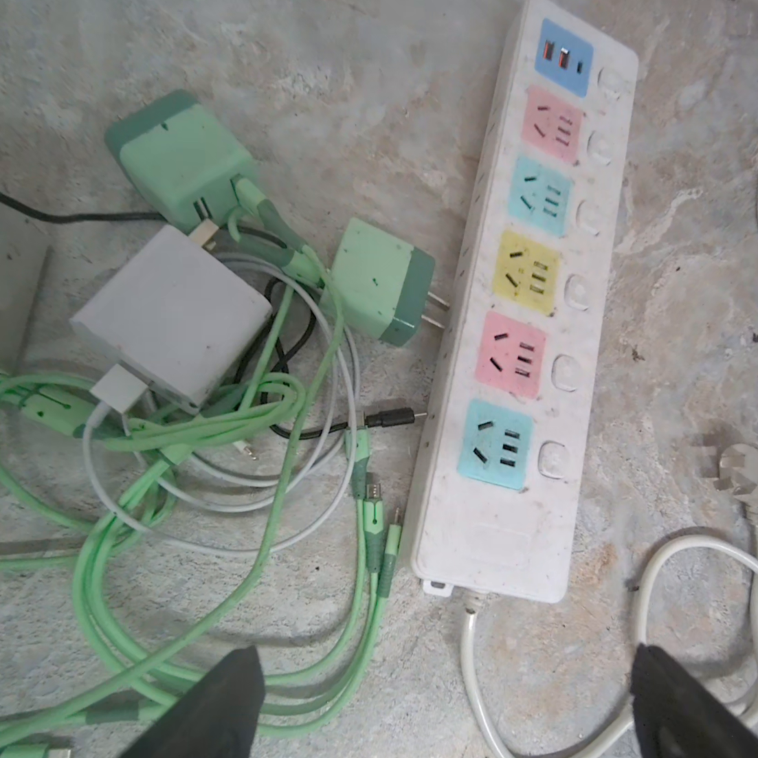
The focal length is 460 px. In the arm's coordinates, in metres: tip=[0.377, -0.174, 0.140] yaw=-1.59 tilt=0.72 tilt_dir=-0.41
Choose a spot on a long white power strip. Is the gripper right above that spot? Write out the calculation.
Long white power strip: pixel (521, 302)
Spot straight below the gripper: (353, 577)
Offset right in the image ≈ 0.075 m
Offset up in the image ≈ 0.123 m
Image right, in the arm's axes = (cos(yaw), sin(yaw)) = (cos(-1.59), sin(-1.59)) = (-0.019, -1.000)
Image up, in the arm's axes = (-sin(yaw), cos(yaw)) = (1.000, -0.019)
Move = offset right × image right + offset up × image up = 0.075 × (-0.019, -1.000) + 0.123 × (1.000, -0.019) = (0.122, -0.077) m
New position = tip + move = (0.377, -0.174) + (0.122, -0.077) = (0.499, -0.251) m
Distance to move = √(0.122² + (-0.077)²) = 0.144 m
Lined up (within 0.02 m)? 0.144 ≥ 0.02, so no
